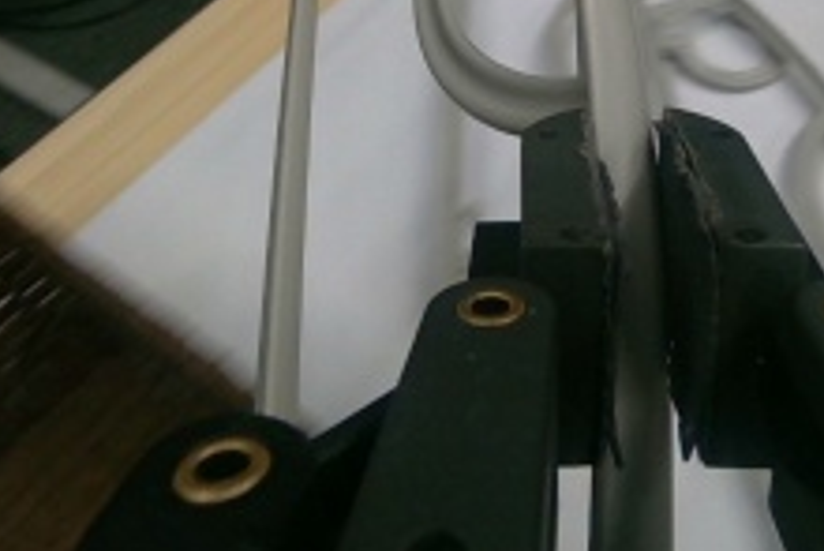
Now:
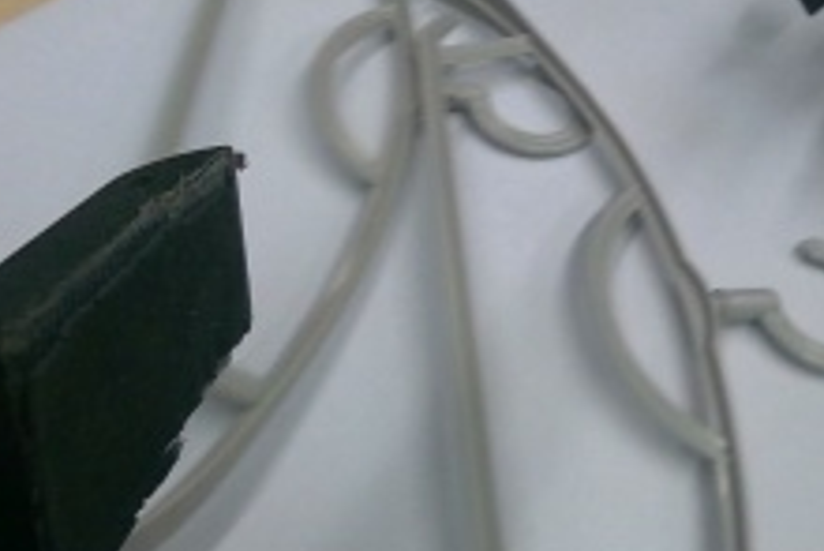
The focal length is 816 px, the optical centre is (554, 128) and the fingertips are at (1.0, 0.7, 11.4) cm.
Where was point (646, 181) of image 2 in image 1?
out of view
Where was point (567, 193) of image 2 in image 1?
[770, 117]
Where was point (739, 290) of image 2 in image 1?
out of view
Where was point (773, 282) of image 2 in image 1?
out of view
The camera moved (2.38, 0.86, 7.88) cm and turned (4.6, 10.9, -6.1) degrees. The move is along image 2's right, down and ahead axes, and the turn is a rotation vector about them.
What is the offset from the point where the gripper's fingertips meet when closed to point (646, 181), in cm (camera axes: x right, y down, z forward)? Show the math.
In image 1: out of view, so can't triangulate
Estimated depth ≈ 36.7 cm
Right of the camera = (x - centre x) × depth / focal length = (646 - 554) × 36.7 / 816 = 4.1 cm
Down from the camera = (y - centre y) × depth / focal length = (181 - 128) × 36.7 / 816 = 2.4 cm
Offset = (right, down, depth) - fingertips = (4.1, 2.4, 36.7) - (1.0, 0.7, 11.4) = (3.1, 1.7, 25.3) cm
Between the fingers? no
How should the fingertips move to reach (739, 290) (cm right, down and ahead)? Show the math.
In image 1: out of view, so can't triangulate
Estimated depth ≈ 33.4 cm
Right of the camera = (x - centre x) × depth / focal length = (739 - 554) × 33.4 / 816 = 7.6 cm
Down from the camera = (y - centre y) × depth / focal length = (290 - 128) × 33.4 / 816 = 6.6 cm
Offset = (right, down, depth) - fingertips = (7.6, 6.6, 33.4) - (1.0, 0.7, 11.4) = (6.6, 5.9, 22.0) cm
Between the fingers? no
